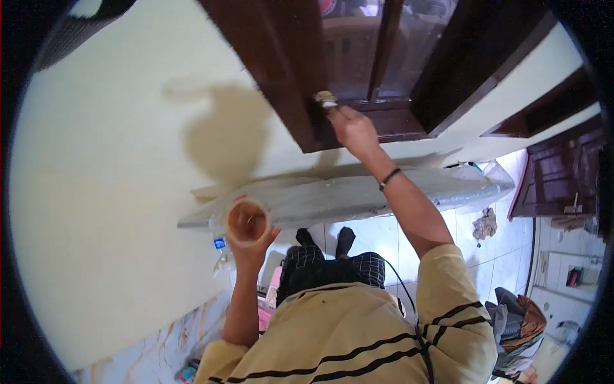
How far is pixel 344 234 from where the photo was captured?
1217mm

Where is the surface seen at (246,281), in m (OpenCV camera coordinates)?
(-0.115, 0.159, 0.312)

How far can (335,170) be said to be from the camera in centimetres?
83.8

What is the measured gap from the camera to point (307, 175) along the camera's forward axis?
0.82 metres

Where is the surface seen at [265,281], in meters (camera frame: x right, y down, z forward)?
(-0.299, 0.591, 1.192)

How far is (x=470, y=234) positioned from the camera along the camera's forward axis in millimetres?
1059

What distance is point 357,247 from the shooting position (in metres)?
1.18

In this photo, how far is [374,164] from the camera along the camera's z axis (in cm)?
37.0

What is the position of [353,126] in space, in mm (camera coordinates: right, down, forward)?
(80, -122, 348)

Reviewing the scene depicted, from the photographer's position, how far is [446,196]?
0.46 m

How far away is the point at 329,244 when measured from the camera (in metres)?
1.22

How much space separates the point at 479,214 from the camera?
40.52 inches
